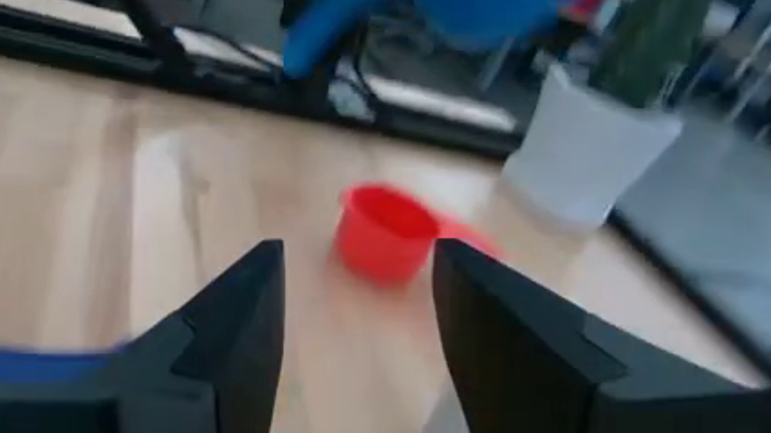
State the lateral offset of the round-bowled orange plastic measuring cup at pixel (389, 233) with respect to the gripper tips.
2.2 in right or so.
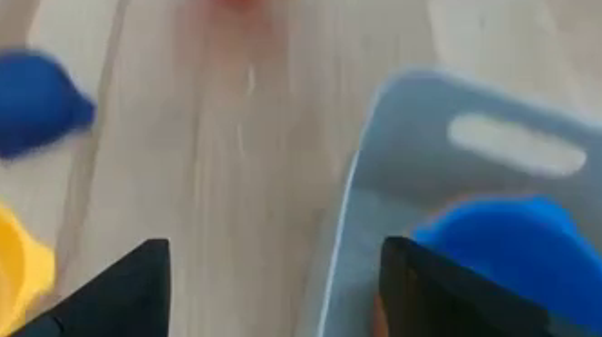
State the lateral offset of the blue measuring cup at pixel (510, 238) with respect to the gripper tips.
4.0 in right or so.
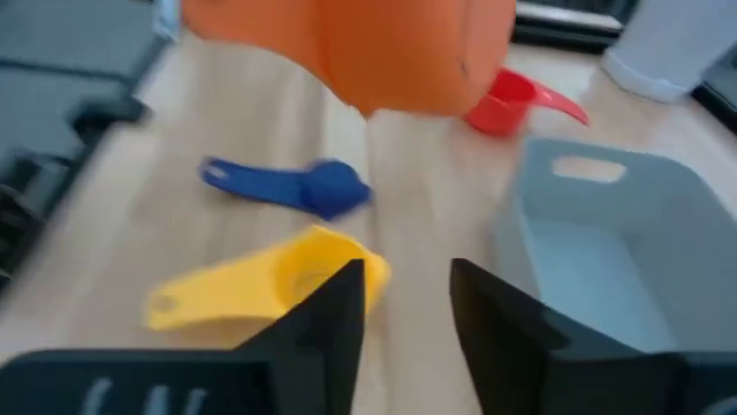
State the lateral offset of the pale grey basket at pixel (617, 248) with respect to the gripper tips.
7.8 in right or so.
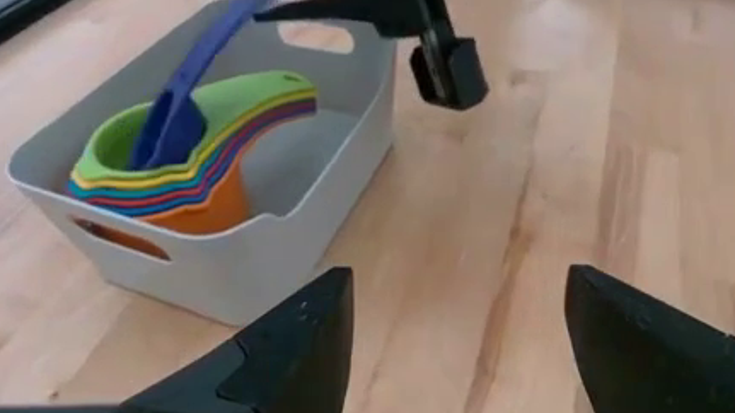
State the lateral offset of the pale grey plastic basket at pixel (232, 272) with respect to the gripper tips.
3.5 in left or so.
